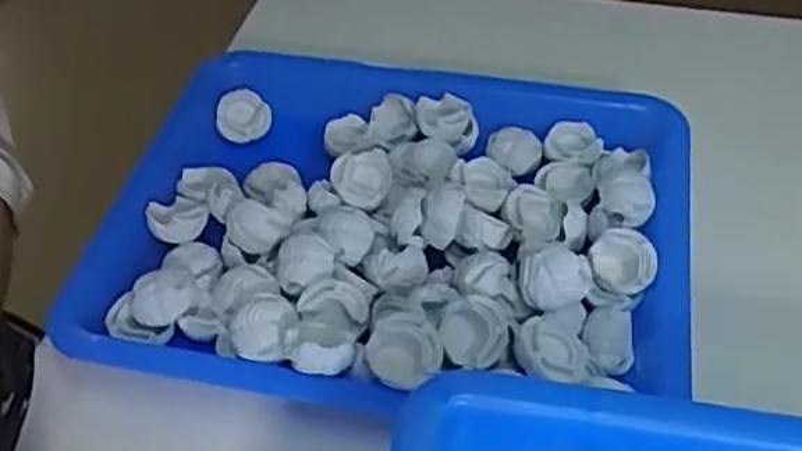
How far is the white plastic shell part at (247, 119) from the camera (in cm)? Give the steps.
Edges: (215, 115), (272, 115)
Physical span ≈ 2.5 cm
Apparent span = 272 − 215 = 57 px
Focal length ≈ 850 px
Depth = focal length × physical span ÷ apparent span = 850 × 2.5 ÷ 57 = 37.3 cm
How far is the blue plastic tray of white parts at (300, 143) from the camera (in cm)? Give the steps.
Edges: (48, 312), (690, 381)
Physical span ≈ 25.0 cm
Apparent span = √((690 − 48)² + (381 − 312)²) = 646 px
Depth = focal length × physical span ÷ apparent span = 850 × 25.0 ÷ 646 = 32.9 cm
